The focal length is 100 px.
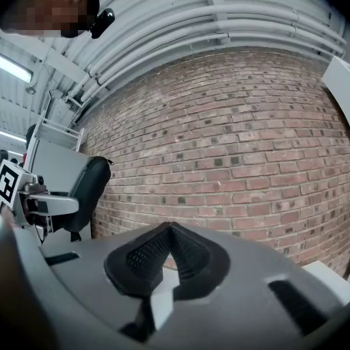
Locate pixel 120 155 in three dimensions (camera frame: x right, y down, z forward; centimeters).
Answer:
(-43.2, -15.5, 75.1)

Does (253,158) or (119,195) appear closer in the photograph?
(253,158)

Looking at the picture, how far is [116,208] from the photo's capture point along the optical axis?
68.8cm

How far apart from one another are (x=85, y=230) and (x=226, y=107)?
137.3cm

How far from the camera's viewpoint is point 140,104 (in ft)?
2.554

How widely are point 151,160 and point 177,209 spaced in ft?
1.097

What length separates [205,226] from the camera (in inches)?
18.27

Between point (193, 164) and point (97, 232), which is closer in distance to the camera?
point (193, 164)

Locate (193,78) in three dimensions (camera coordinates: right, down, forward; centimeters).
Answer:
(15.7, -75.4, 62.3)

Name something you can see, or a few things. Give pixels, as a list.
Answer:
- glasses case (86, 192)

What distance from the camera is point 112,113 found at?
37.19 inches

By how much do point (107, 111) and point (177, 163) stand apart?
1.208 metres

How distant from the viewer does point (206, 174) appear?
501mm

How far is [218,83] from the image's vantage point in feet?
1.786

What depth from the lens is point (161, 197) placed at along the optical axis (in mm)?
570

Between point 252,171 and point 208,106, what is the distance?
45.2cm

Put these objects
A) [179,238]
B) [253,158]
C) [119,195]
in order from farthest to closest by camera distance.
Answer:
[119,195] > [253,158] > [179,238]

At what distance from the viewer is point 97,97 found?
1.280 meters
